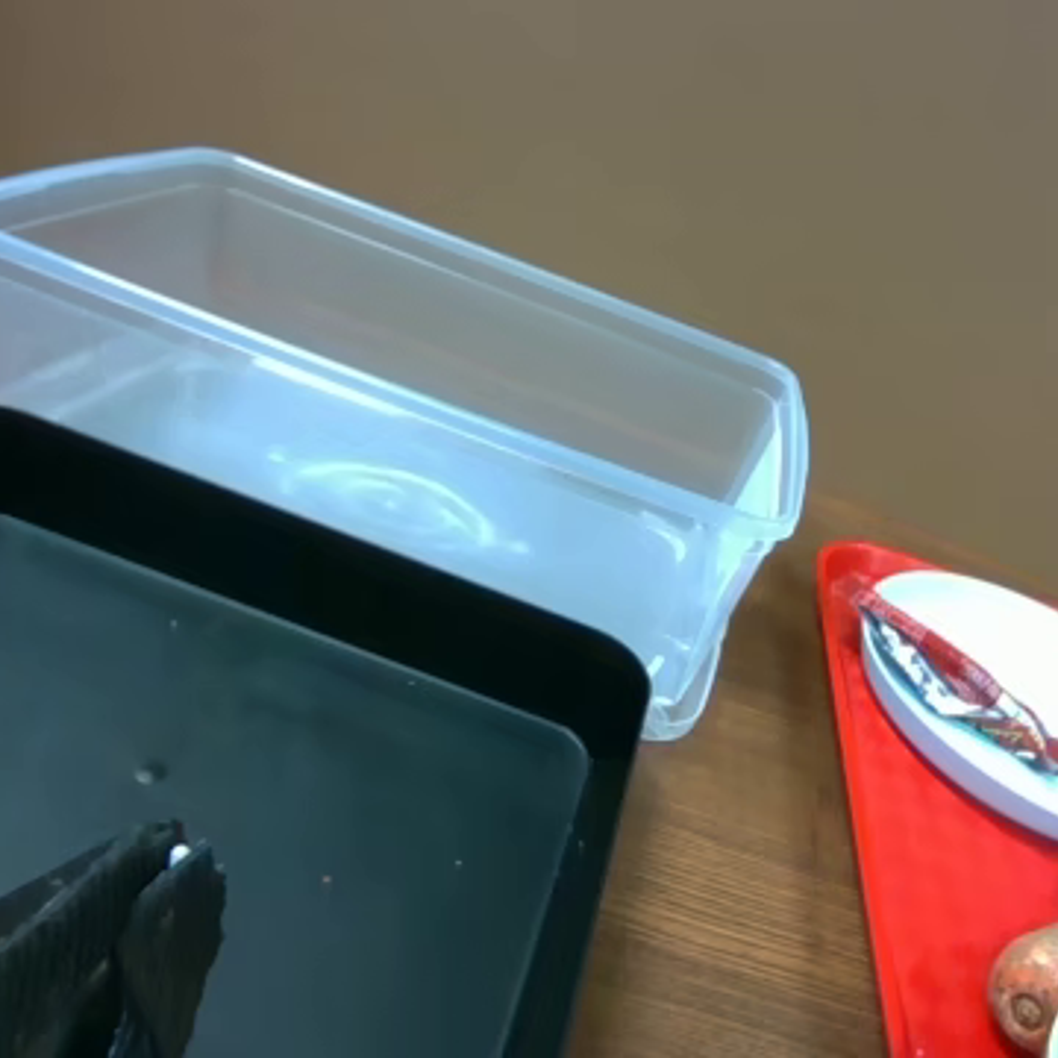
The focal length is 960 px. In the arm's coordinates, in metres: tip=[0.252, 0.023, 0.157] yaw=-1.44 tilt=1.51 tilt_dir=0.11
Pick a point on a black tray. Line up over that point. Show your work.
Black tray: at (66, 650)
Going straight down, the gripper lands: below the image
Error right in the image ≈ -0.148 m
Error up in the image ≈ 0.182 m
Image right, in the arm's axes = (cos(yaw), sin(yaw)) = (cos(-1.44), sin(-1.44)) = (0.130, -0.991)
Image up, in the arm's axes = (-sin(yaw), cos(yaw)) = (0.991, 0.130)
Move = error right × image right + error up × image up = -0.148 × (0.130, -0.991) + 0.182 × (0.991, 0.130) = (0.161, 0.170) m
New position = tip + move = (0.252, 0.023) + (0.161, 0.170) = (0.413, 0.193) m
Length of the move = √(0.161² + 0.170²) = 0.234 m
Lined up before the move (within 0.02 m)? 0.234 ≥ 0.02, so no
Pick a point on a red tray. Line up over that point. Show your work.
Red tray: at (968, 880)
Going straight down, the gripper lands: below the image
Error right in the image ≈ 0.183 m
Error up in the image ≈ 0.185 m
Image right, in the arm's axes = (cos(yaw), sin(yaw)) = (cos(-1.44), sin(-1.44)) = (0.130, -0.991)
Image up, in the arm's axes = (-sin(yaw), cos(yaw)) = (0.991, 0.130)
Move = error right × image right + error up × image up = 0.183 × (0.130, -0.991) + 0.185 × (0.991, 0.130) = (0.207, -0.157) m
New position = tip + move = (0.252, 0.023) + (0.207, -0.157) = (0.459, -0.134) m
Length of the move = √(0.207² + (-0.157)²) = 0.260 m
Lined up before the move (within 0.02 m)? 0.260 ≥ 0.02, so no
